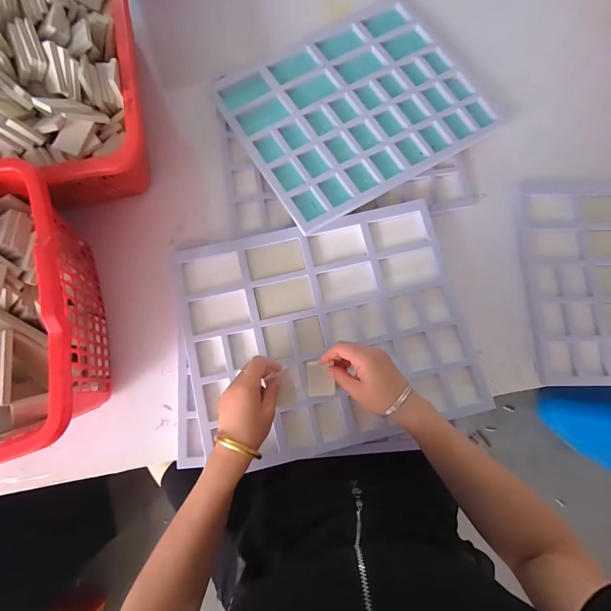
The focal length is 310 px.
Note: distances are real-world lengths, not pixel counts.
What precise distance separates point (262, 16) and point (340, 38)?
5.82 inches

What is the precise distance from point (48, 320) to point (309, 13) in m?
0.686

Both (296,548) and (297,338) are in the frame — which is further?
(297,338)

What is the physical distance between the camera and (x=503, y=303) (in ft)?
1.709

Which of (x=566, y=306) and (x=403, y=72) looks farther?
(x=403, y=72)

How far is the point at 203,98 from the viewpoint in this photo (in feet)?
1.890

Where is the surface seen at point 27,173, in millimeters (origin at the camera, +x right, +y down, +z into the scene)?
(-340, -160, 380)

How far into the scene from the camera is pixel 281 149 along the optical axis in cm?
53.5

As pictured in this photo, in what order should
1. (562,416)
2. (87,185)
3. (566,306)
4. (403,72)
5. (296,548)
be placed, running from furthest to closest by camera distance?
(562,416)
(403,72)
(566,306)
(87,185)
(296,548)

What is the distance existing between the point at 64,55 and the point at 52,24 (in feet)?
0.150

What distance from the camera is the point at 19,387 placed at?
0.415 metres

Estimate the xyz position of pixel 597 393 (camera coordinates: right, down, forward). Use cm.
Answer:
(82.6, 25.2, 87.1)

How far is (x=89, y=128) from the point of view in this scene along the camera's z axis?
433 mm

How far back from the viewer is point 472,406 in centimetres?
45.5

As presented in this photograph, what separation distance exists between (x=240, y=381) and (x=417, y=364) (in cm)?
26.9

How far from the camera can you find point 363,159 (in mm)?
536

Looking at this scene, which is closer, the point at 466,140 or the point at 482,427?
the point at 466,140

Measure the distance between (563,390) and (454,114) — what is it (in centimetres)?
96.3

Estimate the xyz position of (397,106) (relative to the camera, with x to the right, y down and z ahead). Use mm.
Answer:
(162, -350, 562)

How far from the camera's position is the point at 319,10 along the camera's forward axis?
1.995 feet

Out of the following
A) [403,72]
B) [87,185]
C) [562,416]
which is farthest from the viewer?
[562,416]

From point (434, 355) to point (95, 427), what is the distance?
0.544 meters

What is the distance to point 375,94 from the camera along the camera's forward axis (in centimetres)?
56.4
